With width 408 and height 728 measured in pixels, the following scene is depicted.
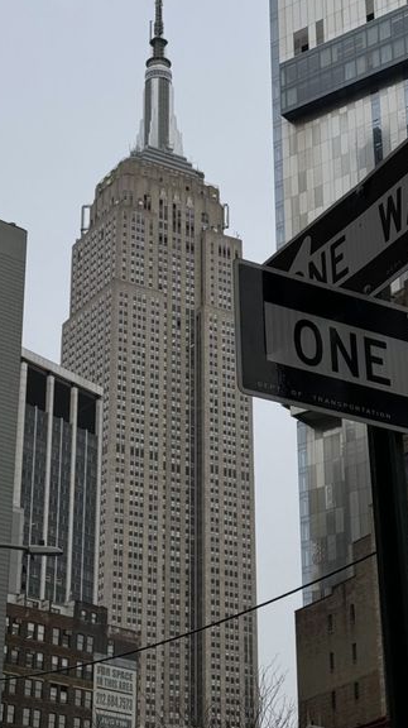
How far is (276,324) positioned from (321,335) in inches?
6.8

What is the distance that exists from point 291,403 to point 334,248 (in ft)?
2.83

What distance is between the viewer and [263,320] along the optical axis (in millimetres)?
4948

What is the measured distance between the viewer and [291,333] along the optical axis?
4.96 m

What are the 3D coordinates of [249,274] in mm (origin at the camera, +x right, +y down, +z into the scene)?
(163, -319, 4998)

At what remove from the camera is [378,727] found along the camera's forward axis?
56721mm

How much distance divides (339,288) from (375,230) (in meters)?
0.39

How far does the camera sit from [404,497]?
16.2ft

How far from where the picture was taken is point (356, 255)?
5.38m

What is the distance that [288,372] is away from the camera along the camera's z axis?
16.0 ft

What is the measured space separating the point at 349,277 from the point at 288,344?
57 cm

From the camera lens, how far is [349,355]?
5.00 metres

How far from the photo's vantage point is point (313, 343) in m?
4.98

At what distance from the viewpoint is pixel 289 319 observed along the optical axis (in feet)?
16.4

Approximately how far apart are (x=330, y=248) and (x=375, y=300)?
1.49 ft

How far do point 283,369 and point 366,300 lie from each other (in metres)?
0.47

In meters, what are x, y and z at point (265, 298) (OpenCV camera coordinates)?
(0.22, -0.23, 4.98)

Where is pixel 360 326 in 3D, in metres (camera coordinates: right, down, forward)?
(0.57, -0.14, 5.07)
